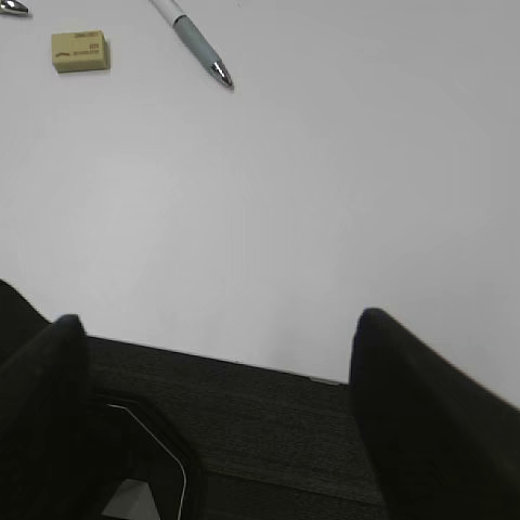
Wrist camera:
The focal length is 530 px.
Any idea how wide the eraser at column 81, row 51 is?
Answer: 0.023 meters
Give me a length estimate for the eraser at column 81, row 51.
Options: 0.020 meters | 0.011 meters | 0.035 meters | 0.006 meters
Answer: 0.035 meters
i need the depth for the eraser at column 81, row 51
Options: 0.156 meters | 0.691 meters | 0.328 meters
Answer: 0.328 meters
